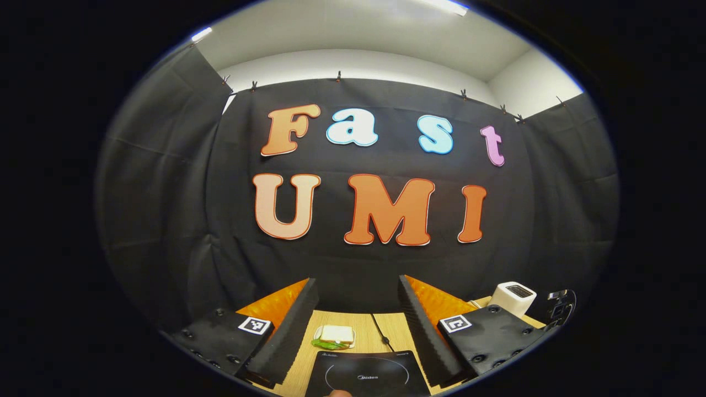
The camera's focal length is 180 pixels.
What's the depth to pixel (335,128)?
0.704 meters, roughly.
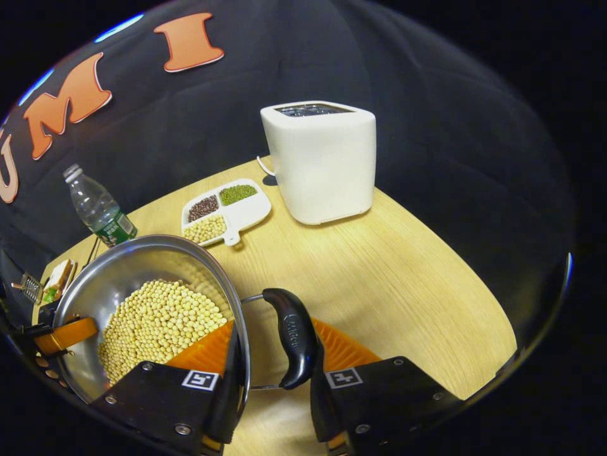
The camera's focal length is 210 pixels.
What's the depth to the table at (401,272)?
0.205 meters, roughly.
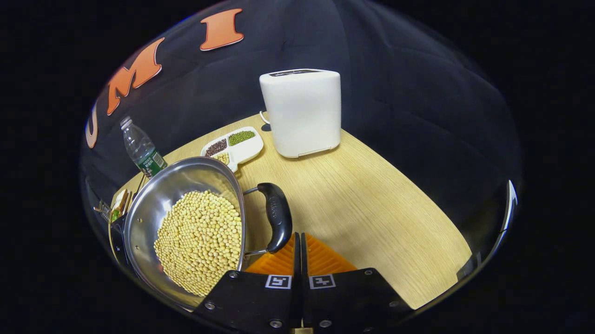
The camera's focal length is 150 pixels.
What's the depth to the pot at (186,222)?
0.179 meters, roughly.
